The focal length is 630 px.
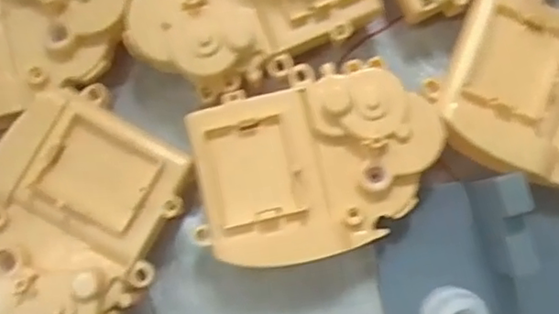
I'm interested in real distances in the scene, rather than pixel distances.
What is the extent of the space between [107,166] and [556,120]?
0.178 metres

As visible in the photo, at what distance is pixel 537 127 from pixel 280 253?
0.372ft

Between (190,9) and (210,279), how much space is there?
0.113 meters

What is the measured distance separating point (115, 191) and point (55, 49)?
0.203 feet

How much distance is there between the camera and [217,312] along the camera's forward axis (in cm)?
27.3

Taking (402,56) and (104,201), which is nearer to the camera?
(104,201)

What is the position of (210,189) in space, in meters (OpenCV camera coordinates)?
(-0.027, 0.013, 0.251)

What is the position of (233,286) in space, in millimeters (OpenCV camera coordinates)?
(-20, 55, 273)

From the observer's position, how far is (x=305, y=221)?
0.812 feet

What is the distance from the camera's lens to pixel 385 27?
28.5cm

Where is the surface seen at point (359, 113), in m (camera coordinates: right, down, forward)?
(0.031, -0.017, 0.243)

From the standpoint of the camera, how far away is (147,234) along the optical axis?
251mm

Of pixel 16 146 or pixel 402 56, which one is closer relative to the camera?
pixel 16 146

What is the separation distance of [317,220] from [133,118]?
0.099m

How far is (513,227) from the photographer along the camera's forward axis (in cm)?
23.4

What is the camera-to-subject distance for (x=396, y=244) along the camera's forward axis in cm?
26.6

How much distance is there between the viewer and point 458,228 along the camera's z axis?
265 mm

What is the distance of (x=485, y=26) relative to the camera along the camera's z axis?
0.253m

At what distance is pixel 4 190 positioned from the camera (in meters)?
0.251

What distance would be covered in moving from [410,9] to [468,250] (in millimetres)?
104

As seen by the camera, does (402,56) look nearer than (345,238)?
No
